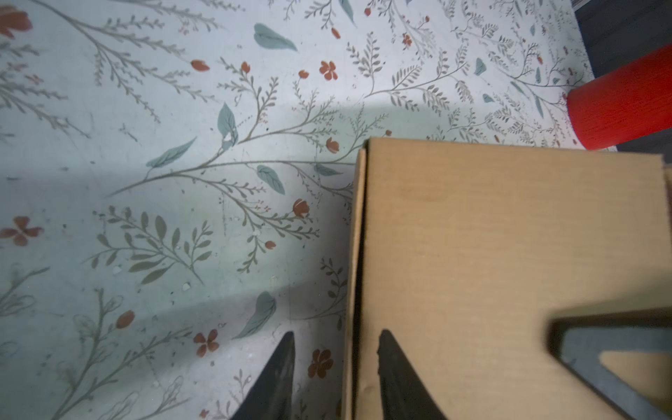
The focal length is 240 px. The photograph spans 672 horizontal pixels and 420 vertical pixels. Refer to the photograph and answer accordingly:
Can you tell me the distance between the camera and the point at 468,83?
0.274 metres

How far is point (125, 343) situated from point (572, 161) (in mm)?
231

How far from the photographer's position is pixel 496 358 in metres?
0.105

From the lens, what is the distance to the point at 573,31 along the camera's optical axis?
457mm

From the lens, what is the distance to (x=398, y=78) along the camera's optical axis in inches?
8.84

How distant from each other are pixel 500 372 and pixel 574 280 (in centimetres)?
5.2

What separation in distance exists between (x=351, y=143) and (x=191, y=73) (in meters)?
0.114

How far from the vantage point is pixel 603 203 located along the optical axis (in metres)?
0.112

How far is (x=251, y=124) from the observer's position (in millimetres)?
156

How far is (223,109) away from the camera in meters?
0.150

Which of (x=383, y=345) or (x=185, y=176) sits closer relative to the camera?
(x=383, y=345)

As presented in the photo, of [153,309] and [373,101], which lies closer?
[153,309]

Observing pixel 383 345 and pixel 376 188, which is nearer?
pixel 383 345

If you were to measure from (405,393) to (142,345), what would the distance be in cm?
12.5

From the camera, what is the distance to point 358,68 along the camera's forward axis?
0.205 m

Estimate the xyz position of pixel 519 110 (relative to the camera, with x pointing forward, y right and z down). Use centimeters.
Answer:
(31.6, 24.6, -12.5)

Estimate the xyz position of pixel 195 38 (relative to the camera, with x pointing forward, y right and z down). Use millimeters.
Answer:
(150, -90, -102)

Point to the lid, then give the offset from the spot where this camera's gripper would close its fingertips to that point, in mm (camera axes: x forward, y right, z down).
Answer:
(509, 236), offset (16, 82, -39)
